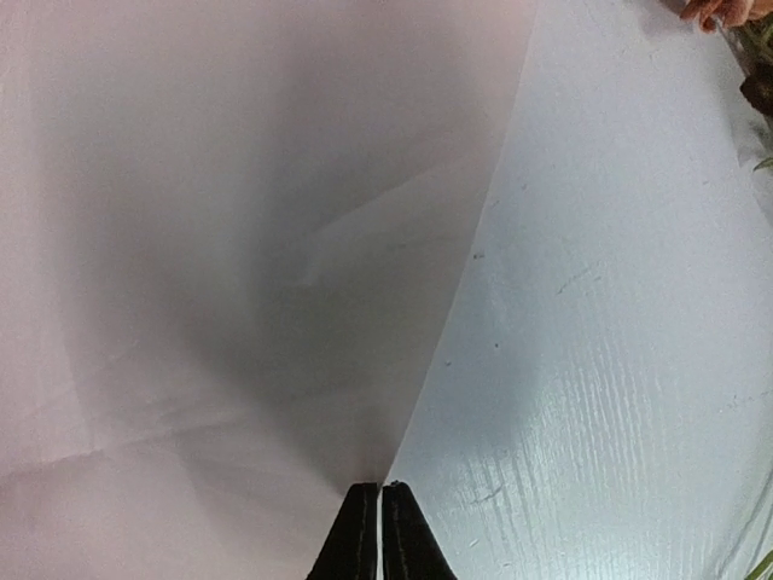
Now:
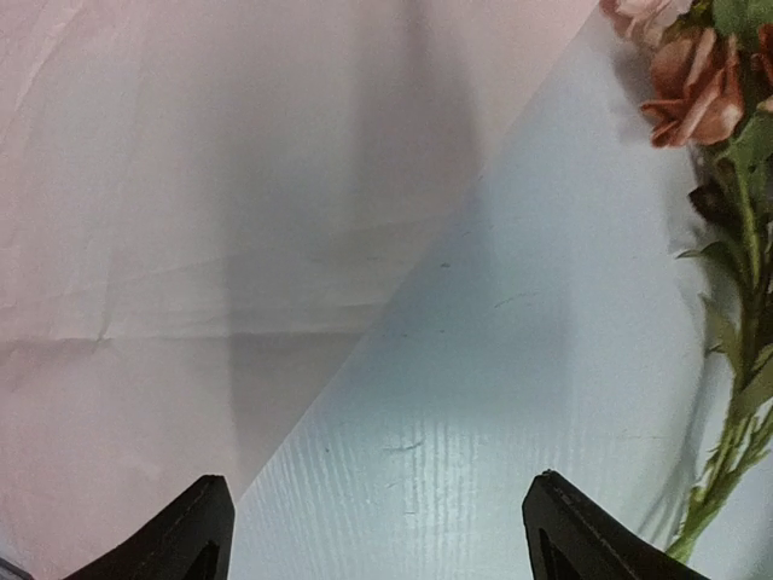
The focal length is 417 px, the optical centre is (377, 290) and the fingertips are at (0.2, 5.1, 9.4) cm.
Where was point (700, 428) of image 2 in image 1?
out of view
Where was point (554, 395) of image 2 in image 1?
[650, 382]
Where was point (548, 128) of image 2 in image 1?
[559, 38]
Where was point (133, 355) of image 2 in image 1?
[133, 465]
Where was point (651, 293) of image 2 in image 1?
[735, 222]
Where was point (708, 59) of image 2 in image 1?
out of view
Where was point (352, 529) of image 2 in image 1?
out of view
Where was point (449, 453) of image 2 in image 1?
[538, 489]
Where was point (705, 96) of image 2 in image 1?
out of view
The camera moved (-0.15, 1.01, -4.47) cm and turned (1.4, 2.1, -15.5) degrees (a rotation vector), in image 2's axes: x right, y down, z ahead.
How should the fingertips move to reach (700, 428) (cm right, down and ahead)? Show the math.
Same point in image 1: out of view, so can't triangulate
Depth by eye ≈ 14.5 cm
Right of the camera ≈ 14.9 cm
Down from the camera ≈ 6.4 cm
Offset = (right, down, depth) − fingertips = (14.9, 6.4, 14.5) − (0.2, 5.1, 9.4) = (14.7, 1.3, 5.1) cm
Would the fingertips close on that exact spot? no
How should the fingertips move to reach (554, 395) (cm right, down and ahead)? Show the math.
Same point in image 1: (650, 382)
Lens distortion: too large to triangulate
Depth by eye ≈ 15.3 cm
Right of the camera ≈ 7.1 cm
Down from the camera ≈ 4.2 cm
Offset = (right, down, depth) − fingertips = (7.1, 4.2, 15.3) − (0.2, 5.1, 9.4) = (6.9, -0.9, 5.9) cm
Would the fingertips close on that exact spot? no
